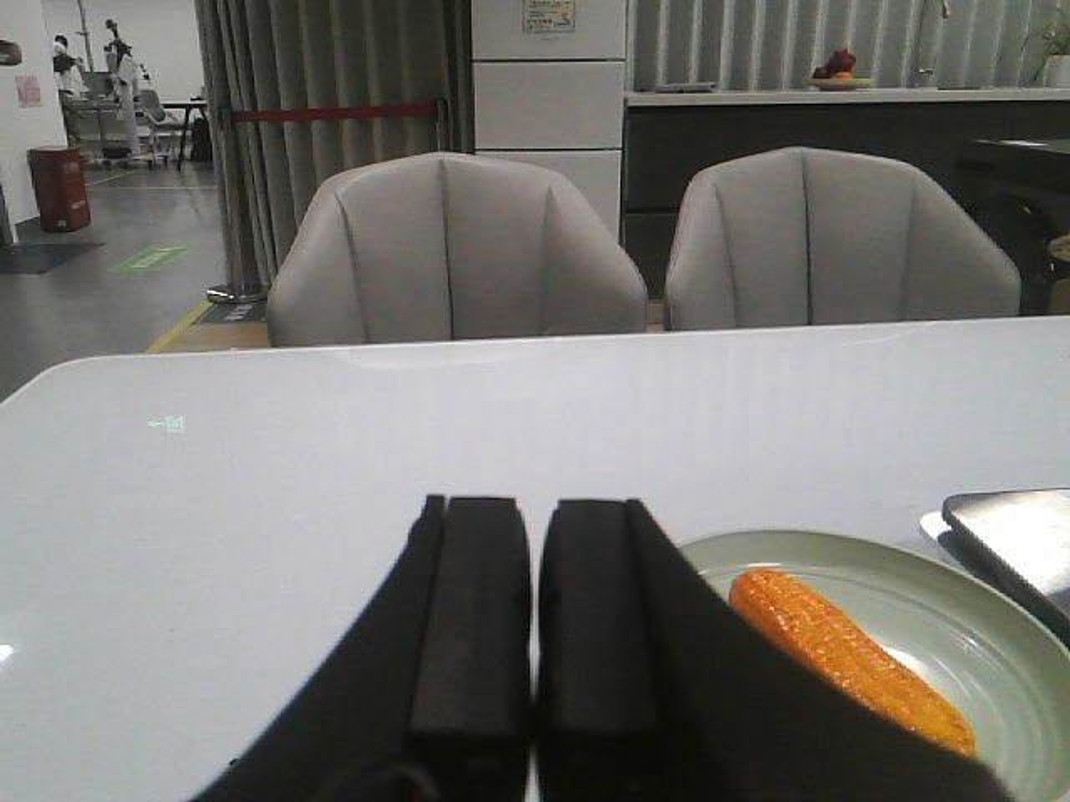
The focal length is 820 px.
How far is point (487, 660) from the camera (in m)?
0.080
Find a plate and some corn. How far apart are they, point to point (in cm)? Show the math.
Plate: pixel (960, 634), depth ≈ 39.5 cm
Corn: pixel (781, 605), depth ≈ 36.6 cm
Gap across the image ≈ 9.6 cm
Depth gap = 39.5 − 36.6 = 2.9 cm
Distance = √(gap across the image² + depth gap²) = √(9.6² + 2.9²) = 10.0 cm
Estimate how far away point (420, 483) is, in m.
0.571
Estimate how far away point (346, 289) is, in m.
1.067
